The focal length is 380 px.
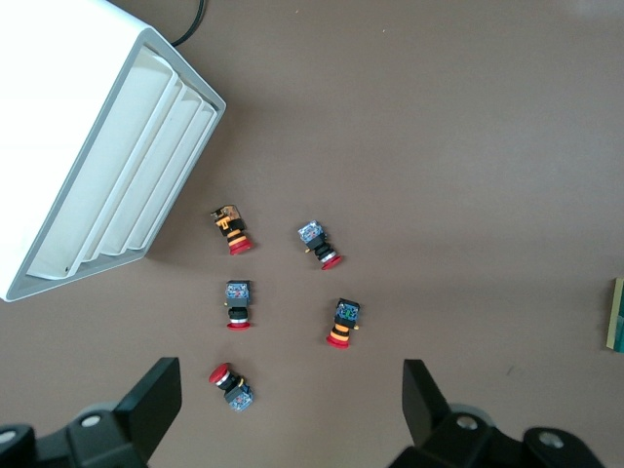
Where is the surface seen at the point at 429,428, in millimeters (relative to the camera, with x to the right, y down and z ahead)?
(35, 58, 114)

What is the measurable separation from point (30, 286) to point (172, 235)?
0.873 feet

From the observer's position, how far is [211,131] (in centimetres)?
60.1

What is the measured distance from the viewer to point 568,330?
63.8cm

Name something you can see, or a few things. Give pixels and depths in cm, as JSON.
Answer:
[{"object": "red push-buttons", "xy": [237, 304], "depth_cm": 60.8}]

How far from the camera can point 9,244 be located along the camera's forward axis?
0.334 metres

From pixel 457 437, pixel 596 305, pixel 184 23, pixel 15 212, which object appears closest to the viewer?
pixel 457 437

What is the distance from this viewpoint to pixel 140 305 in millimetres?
636

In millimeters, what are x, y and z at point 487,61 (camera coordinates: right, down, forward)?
(272, -279, 592)

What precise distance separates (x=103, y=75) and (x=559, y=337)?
2.440 feet

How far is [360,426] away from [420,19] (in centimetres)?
68.0

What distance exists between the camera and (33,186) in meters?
0.329

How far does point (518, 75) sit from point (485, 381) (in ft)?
1.671

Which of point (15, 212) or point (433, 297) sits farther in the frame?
point (433, 297)

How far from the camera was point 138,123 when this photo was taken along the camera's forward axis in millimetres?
386

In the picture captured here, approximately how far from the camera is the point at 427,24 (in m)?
0.587

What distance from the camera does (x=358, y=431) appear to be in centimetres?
65.8

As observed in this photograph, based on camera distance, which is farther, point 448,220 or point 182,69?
point 448,220
